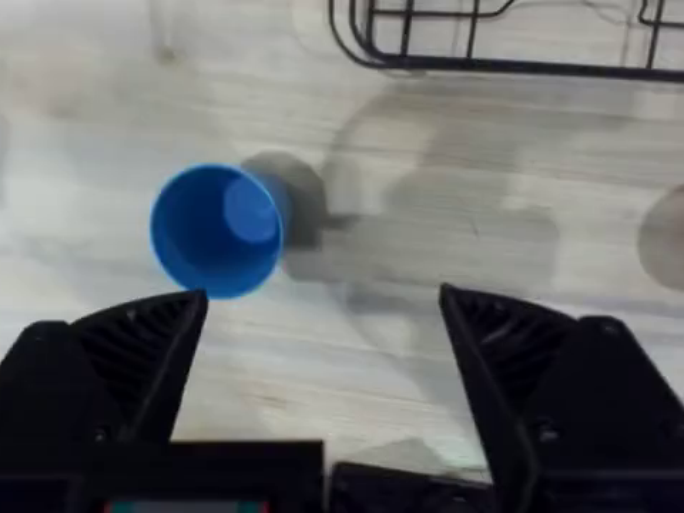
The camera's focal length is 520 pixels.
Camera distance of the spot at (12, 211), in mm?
around 400 millimeters
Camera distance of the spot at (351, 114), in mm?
around 367 millimeters
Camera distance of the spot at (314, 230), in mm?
around 388 millimeters
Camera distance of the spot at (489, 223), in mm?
around 379 millimeters
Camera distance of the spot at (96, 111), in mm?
around 377 millimeters
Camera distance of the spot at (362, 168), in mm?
around 375 millimeters
